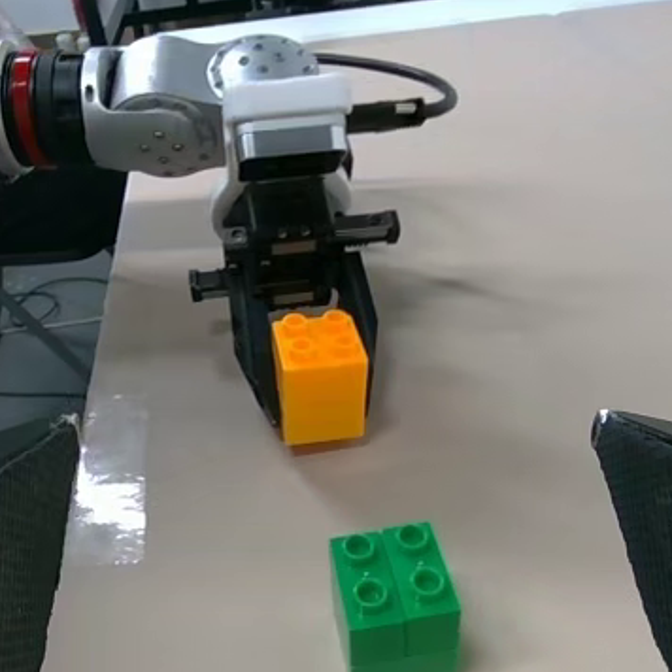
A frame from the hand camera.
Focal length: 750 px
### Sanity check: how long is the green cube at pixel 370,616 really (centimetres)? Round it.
3 centimetres

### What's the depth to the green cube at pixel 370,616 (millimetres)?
193 millimetres

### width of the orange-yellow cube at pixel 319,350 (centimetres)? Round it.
3 centimetres

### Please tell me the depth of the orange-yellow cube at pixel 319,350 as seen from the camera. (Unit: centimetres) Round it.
27 centimetres

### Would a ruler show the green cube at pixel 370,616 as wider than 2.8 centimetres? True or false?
false

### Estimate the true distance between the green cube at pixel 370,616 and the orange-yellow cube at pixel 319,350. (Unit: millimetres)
101 millimetres

